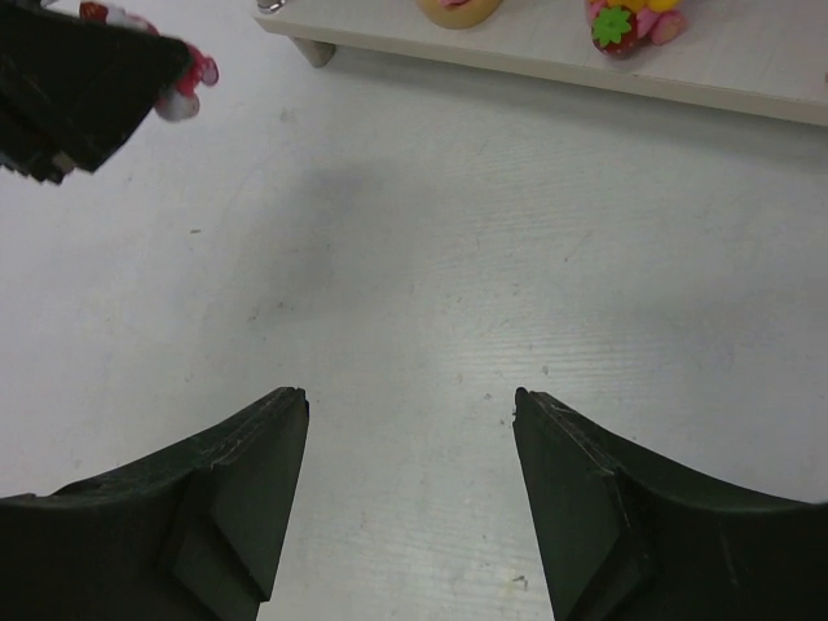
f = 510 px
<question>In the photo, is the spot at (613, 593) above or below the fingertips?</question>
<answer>The spot at (613, 593) appears below the fingertips in the photo.</answer>
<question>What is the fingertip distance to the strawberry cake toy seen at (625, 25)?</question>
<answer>It's 7.7 inches.</answer>
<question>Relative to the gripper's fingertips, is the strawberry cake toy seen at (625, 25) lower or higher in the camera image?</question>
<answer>The strawberry cake toy seen at (625, 25) is higher in the camera image.</answer>
